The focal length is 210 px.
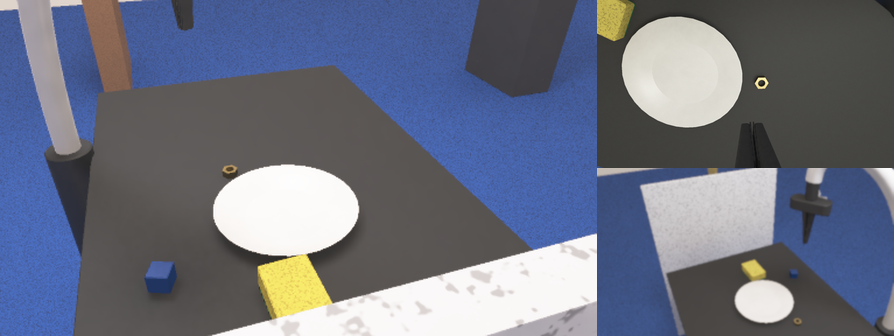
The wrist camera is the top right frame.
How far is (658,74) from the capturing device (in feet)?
1.446

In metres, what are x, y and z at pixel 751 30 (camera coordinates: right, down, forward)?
(0.011, -0.108, 0.420)

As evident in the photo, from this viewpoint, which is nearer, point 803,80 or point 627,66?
point 627,66

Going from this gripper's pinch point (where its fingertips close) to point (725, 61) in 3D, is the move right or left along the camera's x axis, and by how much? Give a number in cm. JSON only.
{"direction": "left", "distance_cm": 4.6}

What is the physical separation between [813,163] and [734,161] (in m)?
0.216

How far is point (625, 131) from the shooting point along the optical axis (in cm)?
49.7

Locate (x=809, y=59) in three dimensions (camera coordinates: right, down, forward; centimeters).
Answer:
(14.1, -5.3, 45.0)

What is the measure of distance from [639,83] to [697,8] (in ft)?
0.652

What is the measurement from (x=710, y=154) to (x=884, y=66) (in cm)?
46.7

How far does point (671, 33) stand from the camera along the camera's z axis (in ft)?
1.322

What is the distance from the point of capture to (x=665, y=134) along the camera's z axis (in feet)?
1.657

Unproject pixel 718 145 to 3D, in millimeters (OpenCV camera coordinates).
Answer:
(-69, 156, 526)

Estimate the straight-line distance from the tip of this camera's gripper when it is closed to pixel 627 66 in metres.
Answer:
0.370

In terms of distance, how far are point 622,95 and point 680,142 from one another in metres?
0.172

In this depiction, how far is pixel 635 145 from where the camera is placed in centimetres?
51.4

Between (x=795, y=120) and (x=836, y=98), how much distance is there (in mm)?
109

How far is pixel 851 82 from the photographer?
1.564ft

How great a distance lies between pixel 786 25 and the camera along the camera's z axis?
41.9 centimetres

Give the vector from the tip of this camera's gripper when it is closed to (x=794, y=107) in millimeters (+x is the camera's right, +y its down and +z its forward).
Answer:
(113, 24, 354)

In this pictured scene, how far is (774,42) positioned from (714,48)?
0.125 metres

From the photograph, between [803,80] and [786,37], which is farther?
[803,80]

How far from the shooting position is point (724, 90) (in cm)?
45.7

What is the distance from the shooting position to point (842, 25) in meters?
0.425
